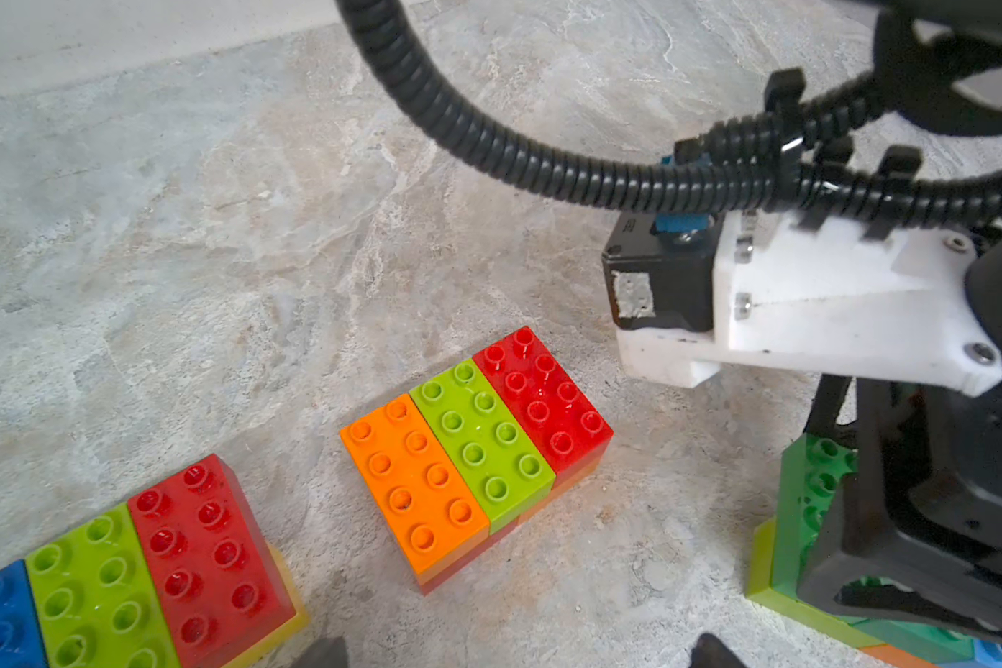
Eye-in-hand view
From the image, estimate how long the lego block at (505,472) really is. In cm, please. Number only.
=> 6.4
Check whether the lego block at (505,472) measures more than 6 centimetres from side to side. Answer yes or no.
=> No.
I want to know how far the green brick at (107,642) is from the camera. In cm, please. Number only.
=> 15.1
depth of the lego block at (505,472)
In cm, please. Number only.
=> 18.8
